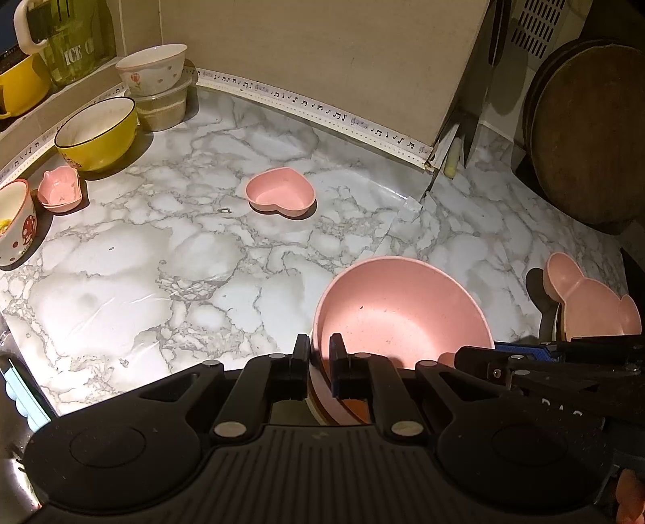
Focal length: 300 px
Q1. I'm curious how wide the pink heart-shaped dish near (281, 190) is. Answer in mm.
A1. In reality, the pink heart-shaped dish near (281, 190) is 76 mm wide.

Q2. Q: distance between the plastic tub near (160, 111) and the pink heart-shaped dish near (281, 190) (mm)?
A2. Straight-line distance, the plastic tub near (160, 111) to the pink heart-shaped dish near (281, 190): 247 mm.

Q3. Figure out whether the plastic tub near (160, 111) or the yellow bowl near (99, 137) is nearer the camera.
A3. In the comparison between the yellow bowl near (99, 137) and the plastic tub near (160, 111), the closer to the camera is the yellow bowl.

